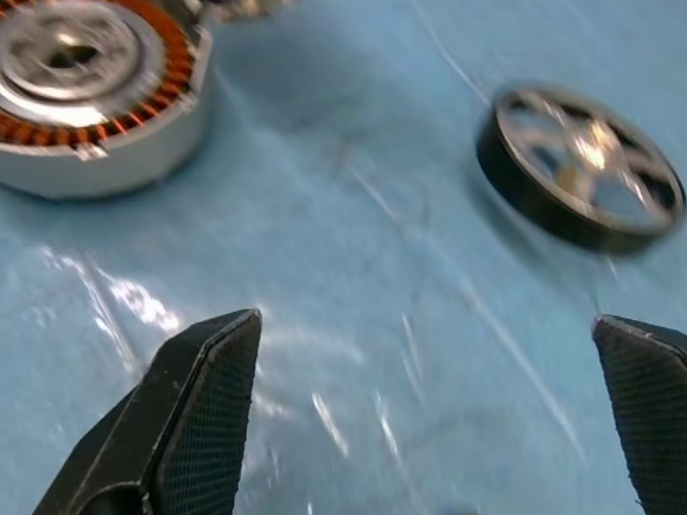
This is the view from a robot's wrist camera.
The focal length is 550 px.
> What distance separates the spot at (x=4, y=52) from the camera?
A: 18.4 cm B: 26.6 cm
A: 18.4 cm
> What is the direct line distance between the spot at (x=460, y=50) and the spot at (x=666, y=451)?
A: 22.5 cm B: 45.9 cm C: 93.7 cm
A: 22.5 cm
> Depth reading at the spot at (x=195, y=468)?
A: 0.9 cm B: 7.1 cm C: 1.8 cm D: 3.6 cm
B: 7.1 cm
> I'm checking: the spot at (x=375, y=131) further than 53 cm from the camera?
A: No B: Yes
A: No
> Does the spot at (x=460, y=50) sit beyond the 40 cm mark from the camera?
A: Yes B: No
B: No
